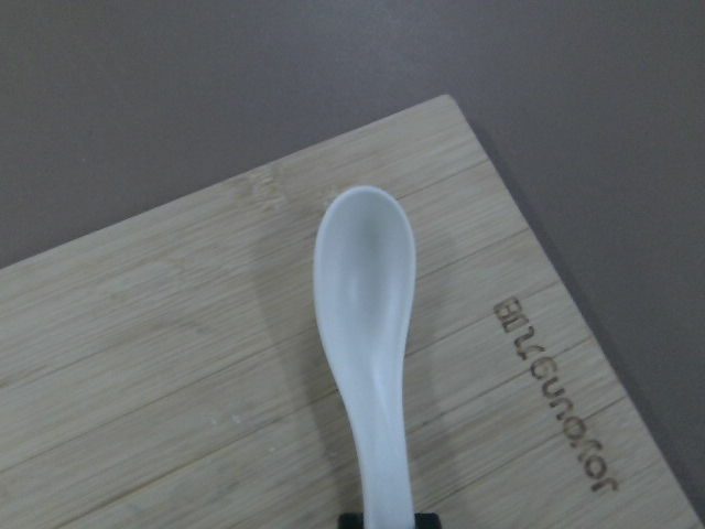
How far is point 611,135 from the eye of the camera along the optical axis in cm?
22.5

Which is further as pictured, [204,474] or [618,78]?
[618,78]

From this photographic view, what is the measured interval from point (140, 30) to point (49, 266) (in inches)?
4.50

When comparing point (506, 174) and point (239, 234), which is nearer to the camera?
point (239, 234)

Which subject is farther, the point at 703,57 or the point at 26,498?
the point at 703,57

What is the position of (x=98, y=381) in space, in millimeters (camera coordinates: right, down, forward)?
(-82, 37, 164)

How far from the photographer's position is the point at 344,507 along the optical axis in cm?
16.0

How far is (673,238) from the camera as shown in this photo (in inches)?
8.35

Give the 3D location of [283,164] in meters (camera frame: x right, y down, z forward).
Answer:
(-0.026, -0.039, 0.192)

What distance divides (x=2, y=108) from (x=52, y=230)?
0.060 meters

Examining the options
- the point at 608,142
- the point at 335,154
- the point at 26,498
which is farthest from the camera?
the point at 608,142

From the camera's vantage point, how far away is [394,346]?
0.535 ft

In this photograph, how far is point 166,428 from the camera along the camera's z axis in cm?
16.2

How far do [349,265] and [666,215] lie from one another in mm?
142

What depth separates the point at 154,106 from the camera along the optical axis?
0.212 metres

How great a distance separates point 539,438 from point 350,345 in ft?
0.232

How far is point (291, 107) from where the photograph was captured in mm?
217

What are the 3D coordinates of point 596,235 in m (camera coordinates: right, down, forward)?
(0.100, -0.013, 0.210)

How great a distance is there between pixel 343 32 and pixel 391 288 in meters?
0.129

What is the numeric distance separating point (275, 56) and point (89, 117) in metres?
0.081

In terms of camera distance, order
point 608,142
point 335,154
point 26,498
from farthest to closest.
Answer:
1. point 608,142
2. point 335,154
3. point 26,498

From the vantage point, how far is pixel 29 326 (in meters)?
0.168

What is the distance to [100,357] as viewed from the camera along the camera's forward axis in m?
0.167
